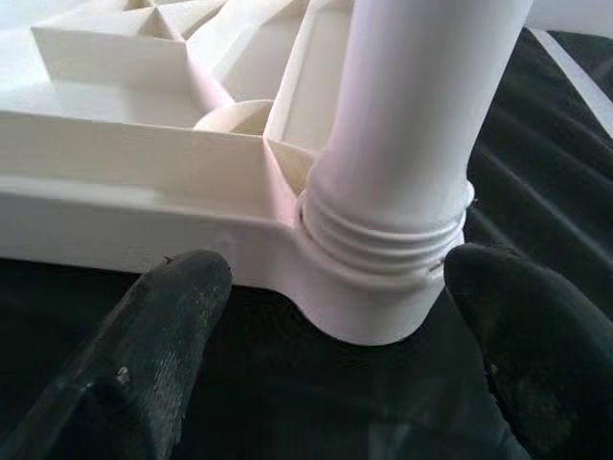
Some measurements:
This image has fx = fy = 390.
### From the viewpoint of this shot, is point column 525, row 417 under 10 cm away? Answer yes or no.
yes

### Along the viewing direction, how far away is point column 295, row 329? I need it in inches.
5.6

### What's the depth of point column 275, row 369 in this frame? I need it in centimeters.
13.0

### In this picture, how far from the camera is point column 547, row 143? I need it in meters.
0.271

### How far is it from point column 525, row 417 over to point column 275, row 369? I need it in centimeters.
8.1

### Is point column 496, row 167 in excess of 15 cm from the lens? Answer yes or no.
yes

